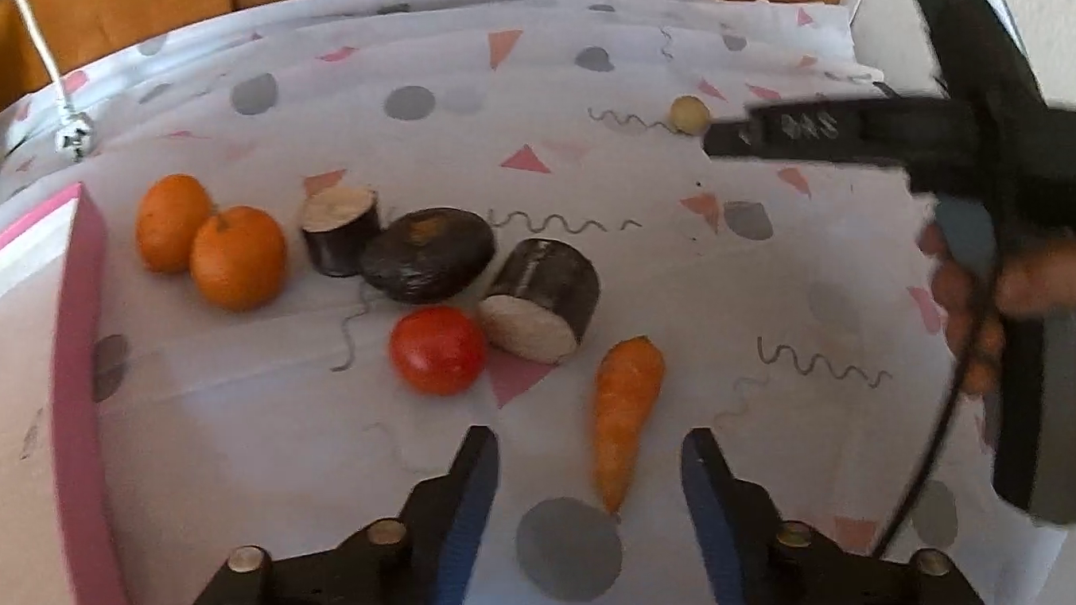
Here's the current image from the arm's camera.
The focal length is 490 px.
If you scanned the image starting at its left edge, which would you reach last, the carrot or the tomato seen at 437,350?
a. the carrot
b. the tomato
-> a
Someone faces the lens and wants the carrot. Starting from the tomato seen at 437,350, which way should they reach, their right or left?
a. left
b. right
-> a
